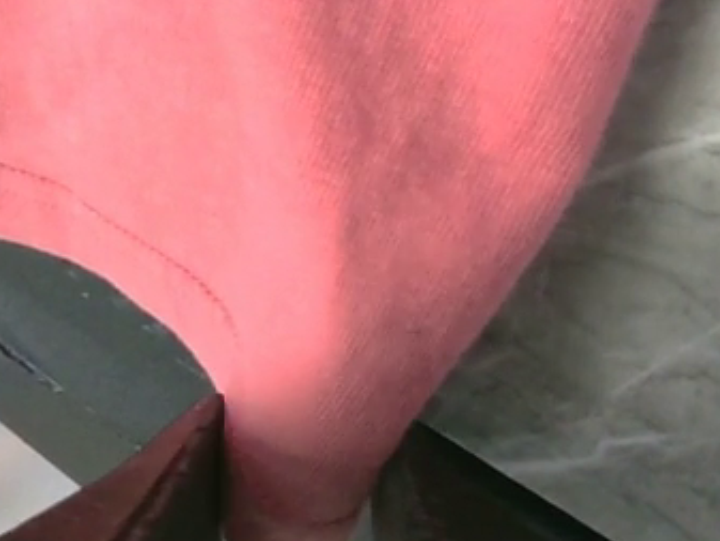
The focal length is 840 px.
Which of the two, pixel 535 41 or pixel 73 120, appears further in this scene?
pixel 73 120

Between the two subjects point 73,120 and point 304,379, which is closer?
point 304,379

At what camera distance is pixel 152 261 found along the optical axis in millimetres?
149

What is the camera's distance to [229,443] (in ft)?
0.429

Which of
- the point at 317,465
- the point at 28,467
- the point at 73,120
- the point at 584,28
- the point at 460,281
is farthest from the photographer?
the point at 28,467

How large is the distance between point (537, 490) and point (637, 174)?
6.1 centimetres

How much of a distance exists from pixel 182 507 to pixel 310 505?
0.092 ft

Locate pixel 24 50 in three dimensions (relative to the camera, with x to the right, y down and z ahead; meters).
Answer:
(-0.057, -0.037, 0.141)

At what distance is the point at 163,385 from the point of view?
192 mm

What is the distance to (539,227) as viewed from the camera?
0.094 metres

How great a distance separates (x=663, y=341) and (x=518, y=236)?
26 millimetres

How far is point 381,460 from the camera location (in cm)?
12.0

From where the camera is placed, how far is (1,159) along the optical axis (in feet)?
0.519

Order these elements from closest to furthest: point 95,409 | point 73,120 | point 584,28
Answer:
point 584,28 < point 73,120 < point 95,409

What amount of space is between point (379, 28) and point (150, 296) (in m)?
0.084

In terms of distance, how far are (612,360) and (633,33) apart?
1.83 inches

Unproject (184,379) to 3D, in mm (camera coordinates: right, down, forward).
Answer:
(-39, 24, 184)

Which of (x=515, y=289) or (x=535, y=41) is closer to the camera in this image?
(x=535, y=41)

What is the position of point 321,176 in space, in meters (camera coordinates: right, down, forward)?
(-0.004, -0.011, 0.096)

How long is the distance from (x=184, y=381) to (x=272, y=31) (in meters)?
0.111

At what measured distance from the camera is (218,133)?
0.397 feet

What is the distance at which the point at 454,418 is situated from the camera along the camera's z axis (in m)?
0.138

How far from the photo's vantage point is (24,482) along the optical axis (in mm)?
310
